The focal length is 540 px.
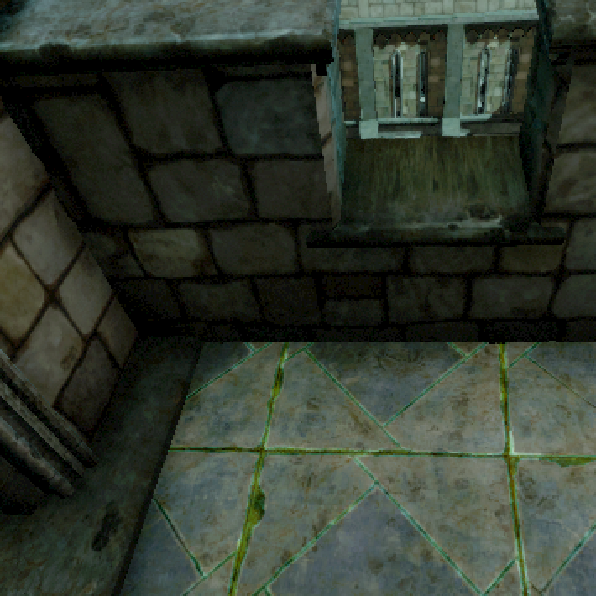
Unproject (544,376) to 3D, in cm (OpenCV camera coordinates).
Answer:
(129, 41, 262)

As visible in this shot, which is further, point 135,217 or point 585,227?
point 135,217

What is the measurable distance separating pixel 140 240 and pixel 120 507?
1223 millimetres

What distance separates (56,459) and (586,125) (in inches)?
102

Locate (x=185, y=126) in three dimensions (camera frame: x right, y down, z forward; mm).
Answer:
(-421, -665, 2211)

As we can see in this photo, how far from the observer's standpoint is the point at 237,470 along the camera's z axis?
101 inches

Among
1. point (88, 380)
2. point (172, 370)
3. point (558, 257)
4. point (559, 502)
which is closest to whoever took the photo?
point (559, 502)

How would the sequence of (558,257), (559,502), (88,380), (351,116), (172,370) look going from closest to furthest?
1. (559,502)
2. (558,257)
3. (88,380)
4. (172,370)
5. (351,116)

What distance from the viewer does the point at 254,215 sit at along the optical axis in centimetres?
247

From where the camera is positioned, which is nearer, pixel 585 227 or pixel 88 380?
pixel 585 227

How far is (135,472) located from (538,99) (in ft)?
8.04

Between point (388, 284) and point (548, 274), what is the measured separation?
30.3 inches

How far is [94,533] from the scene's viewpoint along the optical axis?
2419 millimetres

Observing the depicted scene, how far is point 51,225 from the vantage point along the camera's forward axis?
2.52 meters

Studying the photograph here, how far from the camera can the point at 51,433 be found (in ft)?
7.97

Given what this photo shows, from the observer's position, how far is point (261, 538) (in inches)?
91.1

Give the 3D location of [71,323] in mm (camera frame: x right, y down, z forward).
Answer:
(-1015, 122, 2627)

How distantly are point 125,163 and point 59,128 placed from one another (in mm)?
261

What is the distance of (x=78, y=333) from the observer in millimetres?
2668

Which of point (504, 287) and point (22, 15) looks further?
point (504, 287)

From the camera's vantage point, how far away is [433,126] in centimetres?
2107

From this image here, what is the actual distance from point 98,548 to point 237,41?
2.09 meters

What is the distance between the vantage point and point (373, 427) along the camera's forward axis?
2597mm
